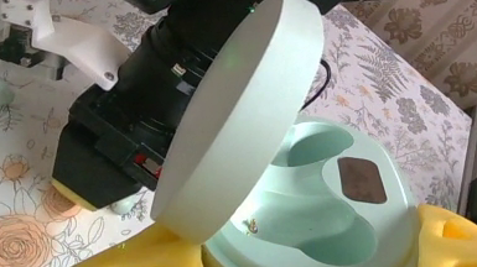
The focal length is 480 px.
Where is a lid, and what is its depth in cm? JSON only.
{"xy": [247, 101], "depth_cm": 6.6}
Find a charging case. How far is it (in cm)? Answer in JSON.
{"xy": [299, 207], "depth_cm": 8.4}
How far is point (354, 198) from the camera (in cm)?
8.5
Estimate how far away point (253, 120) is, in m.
0.066
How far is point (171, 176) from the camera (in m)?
0.078
